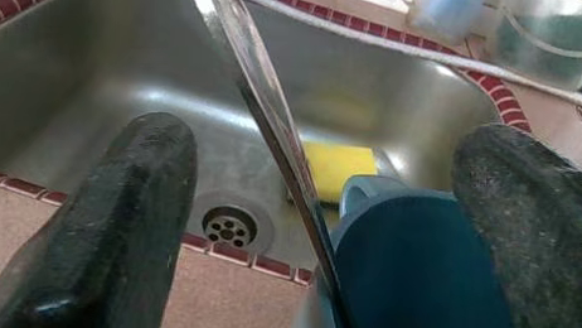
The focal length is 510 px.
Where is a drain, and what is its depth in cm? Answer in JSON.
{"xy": [228, 225], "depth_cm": 46.3}
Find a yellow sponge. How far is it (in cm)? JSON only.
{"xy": [331, 162], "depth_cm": 52.8}
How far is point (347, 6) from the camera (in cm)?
54.5
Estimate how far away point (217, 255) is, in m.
0.224
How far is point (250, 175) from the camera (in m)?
0.518
